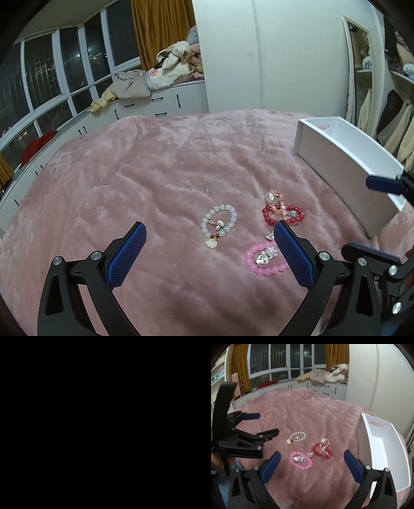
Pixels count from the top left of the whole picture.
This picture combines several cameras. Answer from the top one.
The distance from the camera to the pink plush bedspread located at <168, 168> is 37.3 cm.
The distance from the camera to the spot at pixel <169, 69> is 114.4 cm.
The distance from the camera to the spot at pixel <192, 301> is 16.8 cm.
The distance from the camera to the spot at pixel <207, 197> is 30.3 cm.
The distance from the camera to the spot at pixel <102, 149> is 43.1 cm.
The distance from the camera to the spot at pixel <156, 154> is 41.2 cm.
